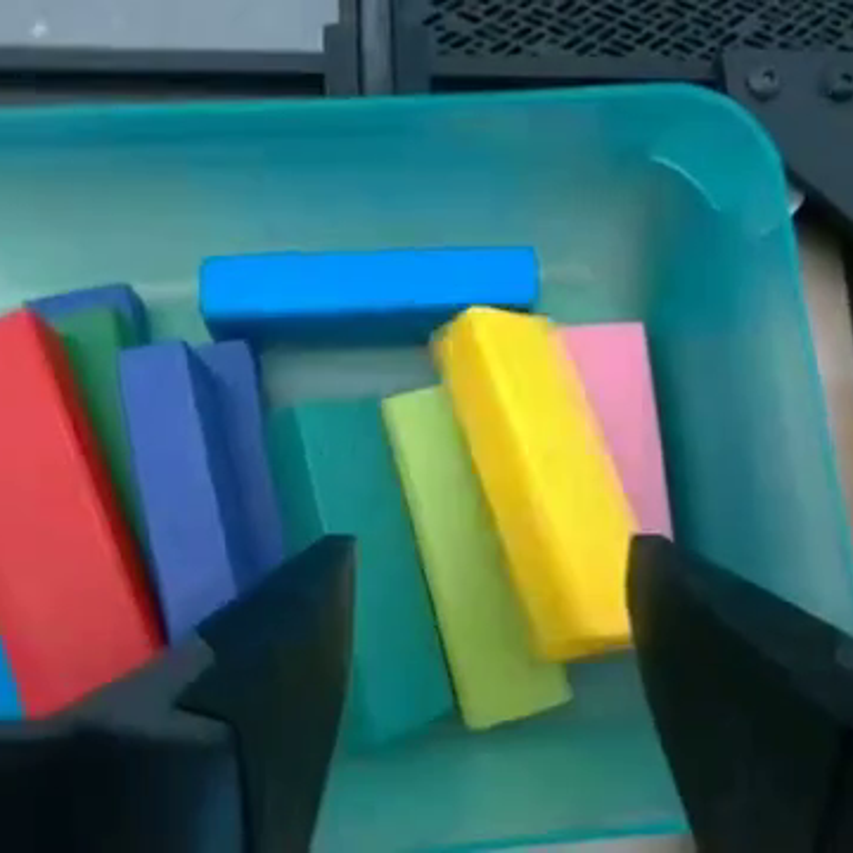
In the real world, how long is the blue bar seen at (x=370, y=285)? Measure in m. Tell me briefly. I'd guess 0.073 metres.
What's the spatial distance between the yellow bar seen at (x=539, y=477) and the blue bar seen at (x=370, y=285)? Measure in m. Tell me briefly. Close to 0.055 metres.
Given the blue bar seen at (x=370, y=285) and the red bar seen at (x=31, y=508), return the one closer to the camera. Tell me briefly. The red bar sits closer.
